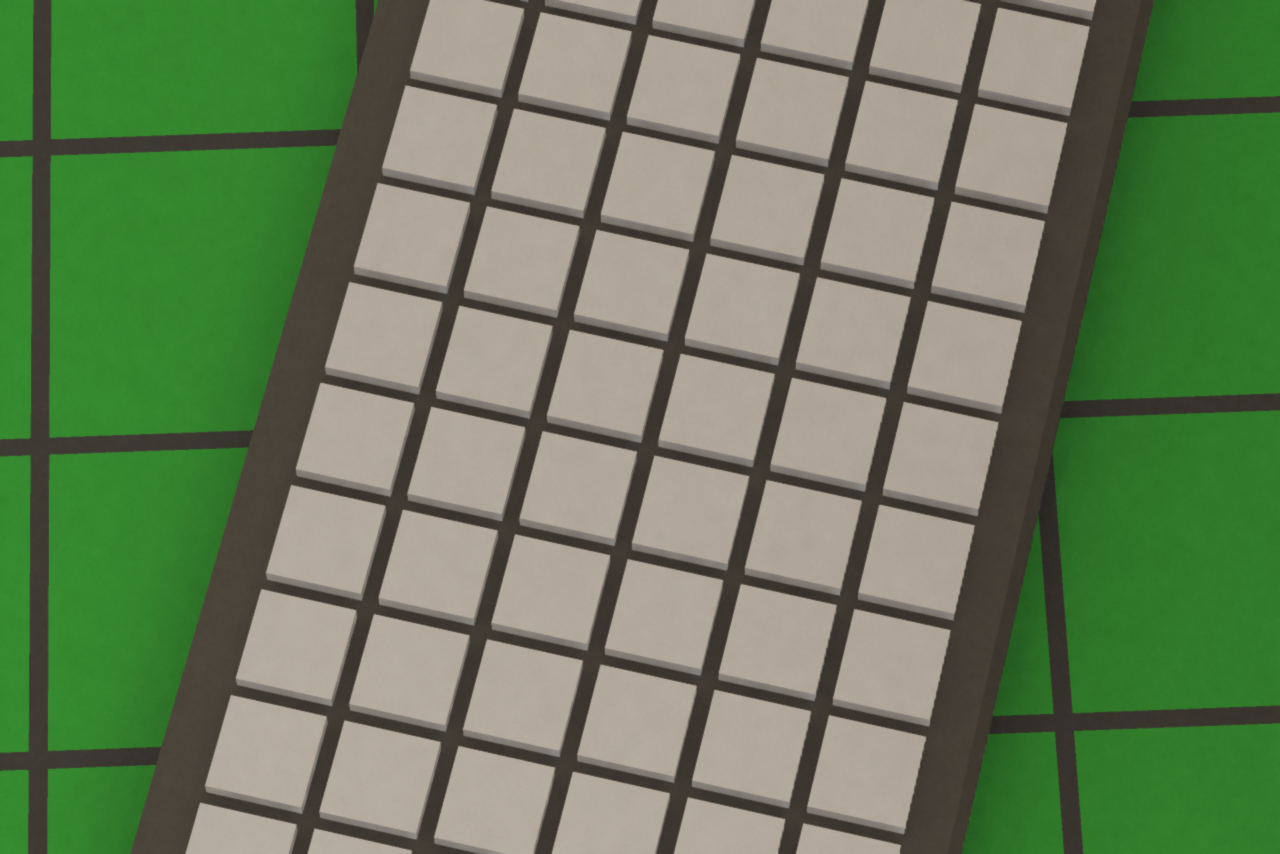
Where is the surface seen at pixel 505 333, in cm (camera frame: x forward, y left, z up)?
(90.3, 2.2, 1.6)

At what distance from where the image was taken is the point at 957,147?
0.921 m

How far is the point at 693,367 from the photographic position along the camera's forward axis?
0.901 meters

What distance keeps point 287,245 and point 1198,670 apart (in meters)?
0.172

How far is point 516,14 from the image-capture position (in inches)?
36.52

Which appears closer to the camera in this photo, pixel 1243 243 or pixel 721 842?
pixel 721 842

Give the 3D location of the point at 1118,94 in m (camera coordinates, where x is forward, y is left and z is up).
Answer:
(0.925, -0.082, 0.057)

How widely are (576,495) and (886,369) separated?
56 mm

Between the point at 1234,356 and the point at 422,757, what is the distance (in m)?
0.158

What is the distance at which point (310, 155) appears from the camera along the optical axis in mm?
936

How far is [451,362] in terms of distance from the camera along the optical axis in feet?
2.957

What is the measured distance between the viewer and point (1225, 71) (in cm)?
94.2

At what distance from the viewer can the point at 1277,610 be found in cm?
90.2

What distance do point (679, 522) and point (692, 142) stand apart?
0.234ft

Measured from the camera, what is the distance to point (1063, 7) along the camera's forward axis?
36.57 inches

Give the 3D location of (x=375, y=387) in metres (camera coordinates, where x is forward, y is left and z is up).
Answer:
(0.903, 0.044, 0.007)

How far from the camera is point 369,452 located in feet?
2.935

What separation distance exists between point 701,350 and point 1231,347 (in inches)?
3.61

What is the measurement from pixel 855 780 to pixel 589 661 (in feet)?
0.158
